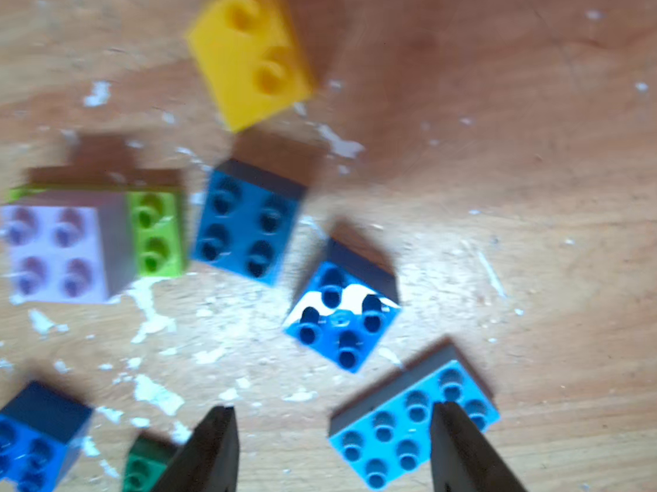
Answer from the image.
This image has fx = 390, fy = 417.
(1) Which half of the picture would contain the part of the lime plate seen at 154,232, right or left, after a flip that keeps the top and bottom edges where they are?
Solution: right
(2) Would panning the wrist camera slightly right bring the lime plate seen at 154,232 nearer the image centre?
Solution: no
(3) To move the lilac brick seen at 58,245 to the centre of the picture, should it be slid right or left?
Solution: right
